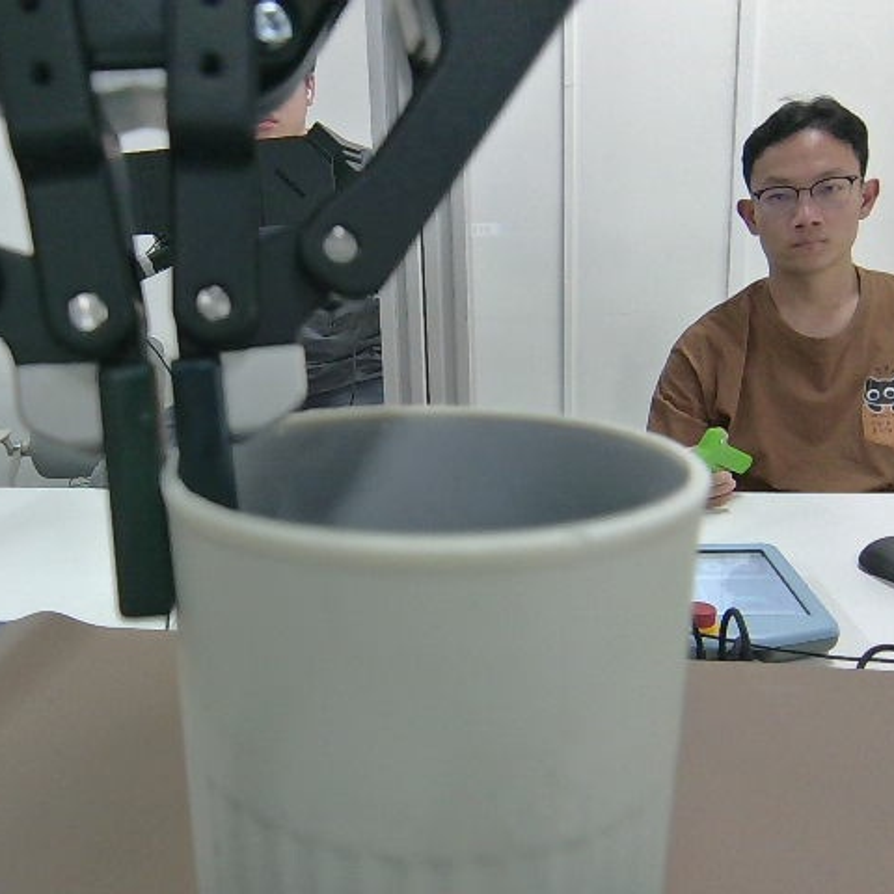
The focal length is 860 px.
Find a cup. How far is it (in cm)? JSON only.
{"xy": [436, 609], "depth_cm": 9.5}
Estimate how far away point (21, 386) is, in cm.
11.9
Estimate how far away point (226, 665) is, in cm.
11.1
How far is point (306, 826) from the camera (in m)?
0.109
